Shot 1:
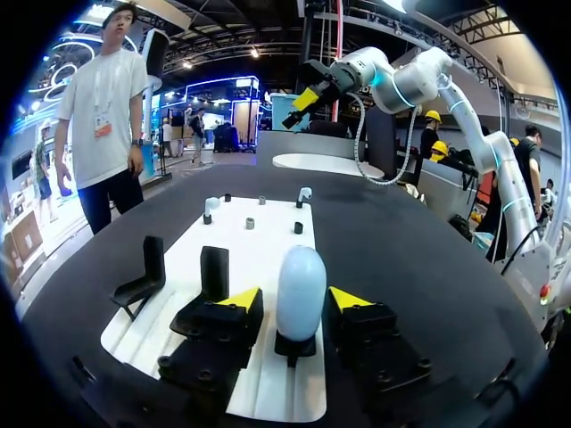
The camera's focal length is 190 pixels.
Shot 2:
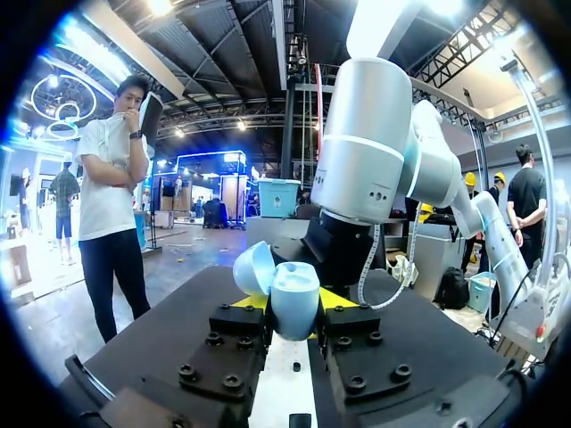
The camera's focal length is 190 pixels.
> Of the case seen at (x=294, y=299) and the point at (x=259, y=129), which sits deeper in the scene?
the point at (x=259, y=129)
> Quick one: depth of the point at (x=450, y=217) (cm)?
147.1 centimeters
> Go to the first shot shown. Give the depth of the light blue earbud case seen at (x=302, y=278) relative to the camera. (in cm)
7.9 centimeters
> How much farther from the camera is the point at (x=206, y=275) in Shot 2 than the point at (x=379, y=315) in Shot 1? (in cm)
48.0 centimeters
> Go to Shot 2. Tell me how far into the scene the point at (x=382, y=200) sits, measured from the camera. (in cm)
17.0 centimeters
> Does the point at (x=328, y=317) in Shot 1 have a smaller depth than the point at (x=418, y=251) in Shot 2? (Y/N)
Y
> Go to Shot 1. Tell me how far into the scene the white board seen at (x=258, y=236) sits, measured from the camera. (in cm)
21.0 centimeters
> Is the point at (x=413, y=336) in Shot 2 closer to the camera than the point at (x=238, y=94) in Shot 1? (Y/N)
Y
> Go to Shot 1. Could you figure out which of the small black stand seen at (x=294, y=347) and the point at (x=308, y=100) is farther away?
the point at (x=308, y=100)
